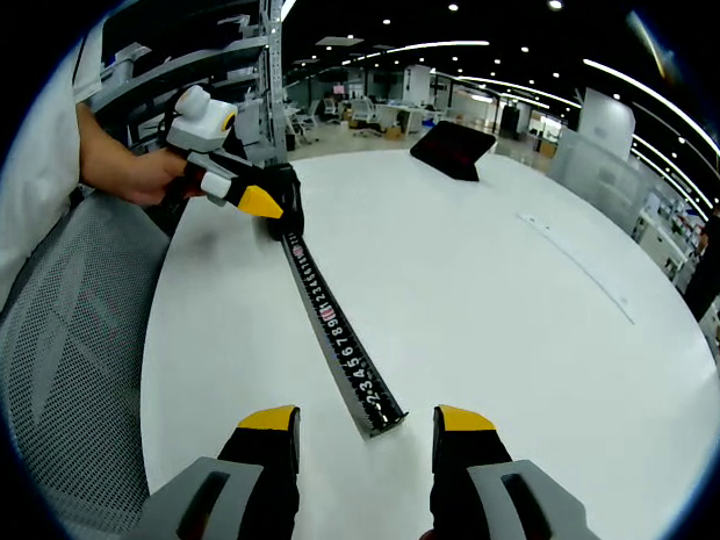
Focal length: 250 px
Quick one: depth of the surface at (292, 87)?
The surface at (292, 87) sits about 4.245 meters away.
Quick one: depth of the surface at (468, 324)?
The surface at (468, 324) sits about 0.203 meters away.
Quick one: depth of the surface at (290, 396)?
The surface at (290, 396) sits about 0.157 meters away.
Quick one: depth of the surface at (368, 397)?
The surface at (368, 397) sits about 0.146 meters away.
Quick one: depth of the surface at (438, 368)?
The surface at (438, 368) sits about 0.173 meters away.
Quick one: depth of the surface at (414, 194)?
The surface at (414, 194) sits about 0.407 meters away.
